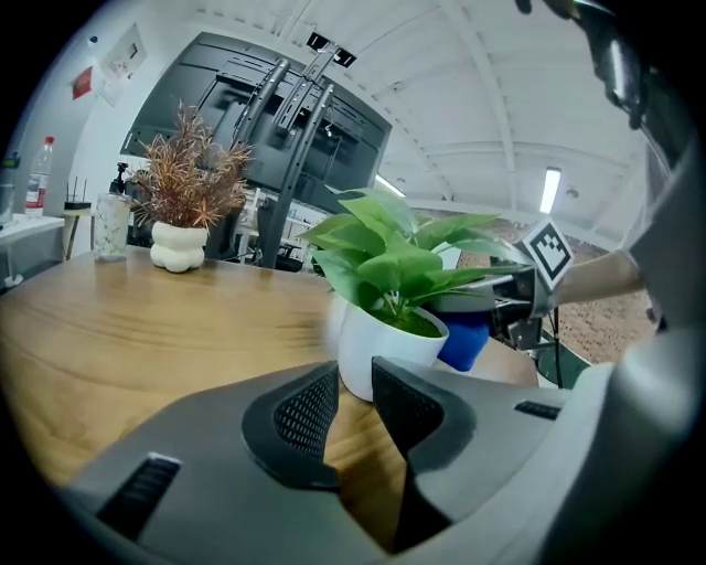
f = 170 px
distance camera the spot at (447, 200)
About 355.7 cm.
What distance is the small white flower pot near (386, 351) from the camera at?
About 11.8 cm.
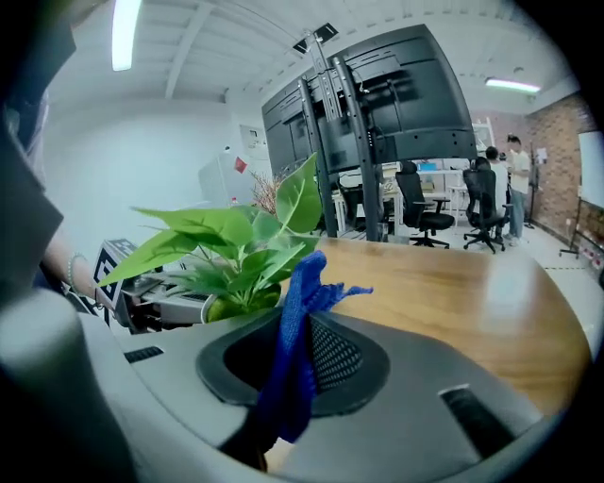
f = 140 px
distance camera the spot at (331, 138)
About 60.3 cm.
What distance is the blue cloth near (297, 340) from the camera at?
About 8.9 cm.
